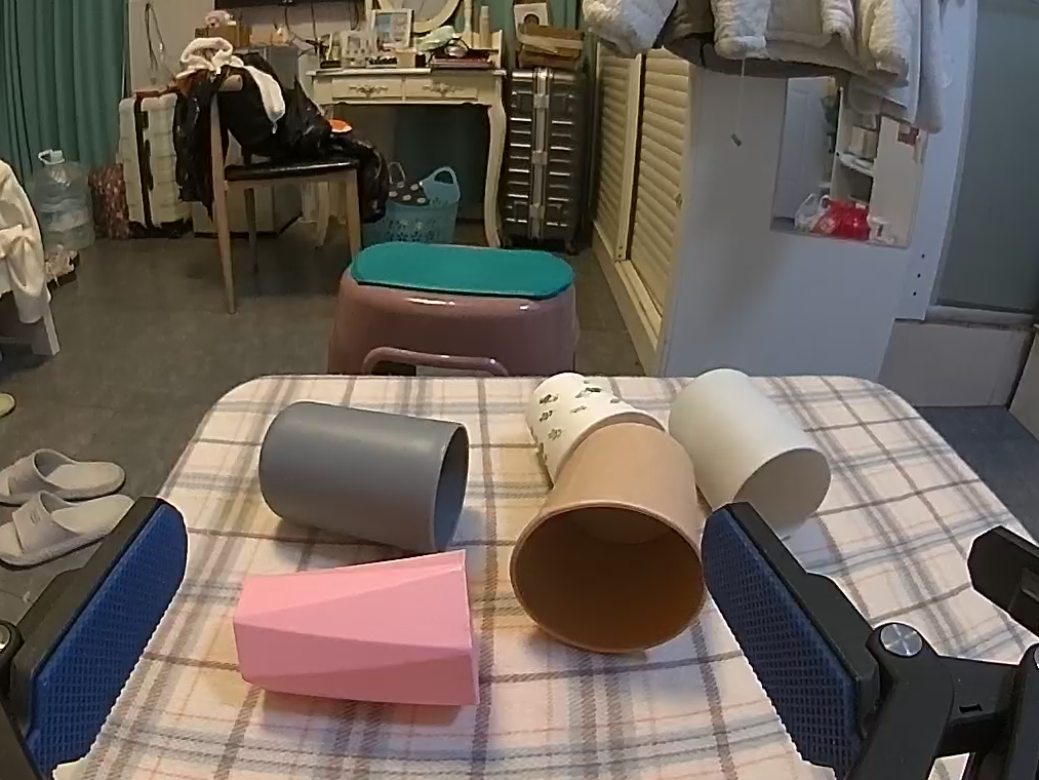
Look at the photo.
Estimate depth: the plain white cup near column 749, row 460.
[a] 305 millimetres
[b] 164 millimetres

[a]

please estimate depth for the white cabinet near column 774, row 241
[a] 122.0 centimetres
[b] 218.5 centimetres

[a]

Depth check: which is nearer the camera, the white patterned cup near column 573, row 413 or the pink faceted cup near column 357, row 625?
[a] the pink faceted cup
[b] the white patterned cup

[a]

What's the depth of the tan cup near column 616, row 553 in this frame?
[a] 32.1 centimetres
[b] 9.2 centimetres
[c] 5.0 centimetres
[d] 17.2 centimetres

[a]

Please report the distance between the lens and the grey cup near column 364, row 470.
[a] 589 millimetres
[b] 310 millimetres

[b]

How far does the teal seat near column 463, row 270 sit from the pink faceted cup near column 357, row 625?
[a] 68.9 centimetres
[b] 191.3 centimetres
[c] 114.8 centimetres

[a]

